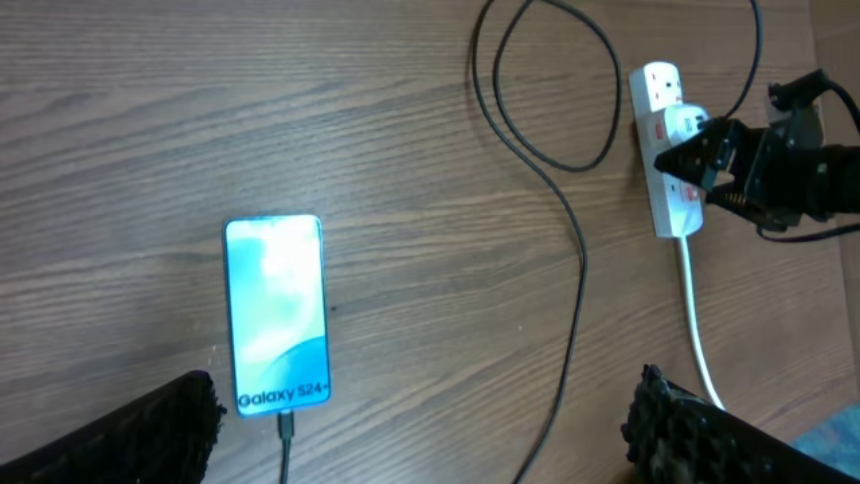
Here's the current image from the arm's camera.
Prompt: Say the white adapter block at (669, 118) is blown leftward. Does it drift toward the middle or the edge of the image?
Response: the middle

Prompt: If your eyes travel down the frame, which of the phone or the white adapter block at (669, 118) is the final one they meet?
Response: the phone

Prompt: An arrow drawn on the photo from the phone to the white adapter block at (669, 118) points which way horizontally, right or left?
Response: right

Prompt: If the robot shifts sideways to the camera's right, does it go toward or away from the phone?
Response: away from

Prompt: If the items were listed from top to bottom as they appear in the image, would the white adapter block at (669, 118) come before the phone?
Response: yes

